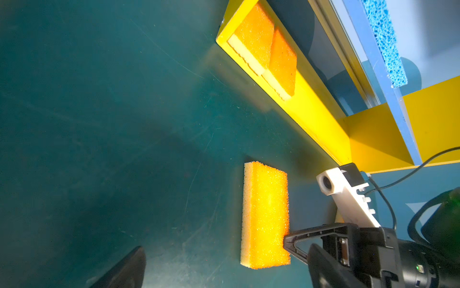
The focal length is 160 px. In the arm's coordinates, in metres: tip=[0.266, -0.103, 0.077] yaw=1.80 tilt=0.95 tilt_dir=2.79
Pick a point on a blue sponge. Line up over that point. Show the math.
Blue sponge: at (388, 35)
Spot straight below the gripper: (178, 234)
Offset right in the image ≈ 0.175 m
Offset up in the image ≈ 0.201 m
Image right, in the arm's axes = (cos(yaw), sin(yaw)) = (cos(1.80), sin(1.80)) = (-0.227, 0.974)
Image up, in the arm's axes = (-sin(yaw), cos(yaw)) = (-0.974, -0.227)
Move = offset right × image right + offset up × image up = 0.175 × (-0.227, 0.974) + 0.201 × (-0.974, -0.227) = (-0.235, 0.125) m
Target = tip + move = (0.266, -0.103) + (-0.235, 0.125) = (0.031, 0.022) m
Distance to move = √((-0.235)² + 0.125²) = 0.266 m
Lined up before moving (within 0.02 m)? 0.266 ≥ 0.02, so no
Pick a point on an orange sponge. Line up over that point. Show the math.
Orange sponge: at (280, 74)
Spot straight below the gripper: (178, 234)
Offset right in the image ≈ 0.142 m
Offset up in the image ≈ 0.216 m
Image right, in the arm's axes = (cos(yaw), sin(yaw)) = (cos(1.80), sin(1.80)) = (-0.227, 0.974)
Image up, in the arm's axes = (-sin(yaw), cos(yaw)) = (-0.974, -0.227)
Move = offset right × image right + offset up × image up = 0.142 × (-0.227, 0.974) + 0.216 × (-0.974, -0.227) = (-0.243, 0.089) m
Target = tip + move = (0.266, -0.103) + (-0.243, 0.089) = (0.023, -0.014) m
Distance to move = √((-0.243)² + 0.089²) = 0.259 m
Lined up before moving (within 0.02 m)? 0.259 ≥ 0.02, so no
